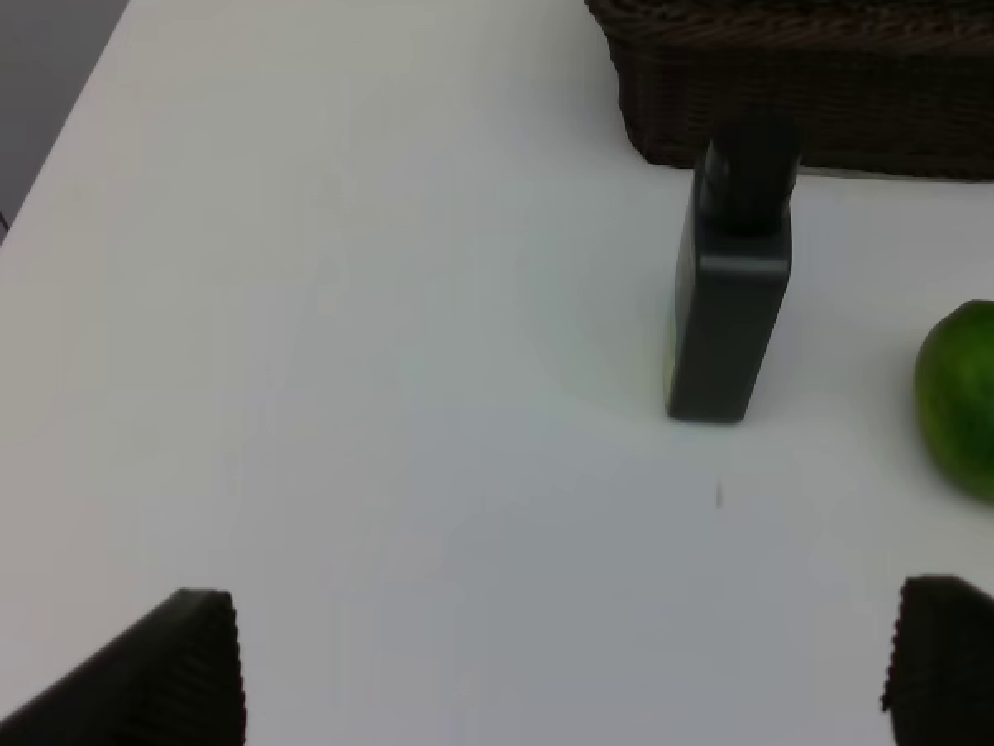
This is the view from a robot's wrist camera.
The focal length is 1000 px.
Which way is the pump bottle at 731,298 from the gripper, left or right? Reply in plain English. -> To bring the tool in line with the pump bottle at 731,298, nudge it right.
Which way is the green fruit at 991,401 from the gripper, left or right? Reply in plain English. -> To bring the tool in line with the green fruit at 991,401, nudge it right.
The green fruit at 991,401 — how far ahead of the fingertips along the approach axis? Reply in plain English. -> To be level with the green fruit at 991,401, the gripper must still advance 9.6 inches.
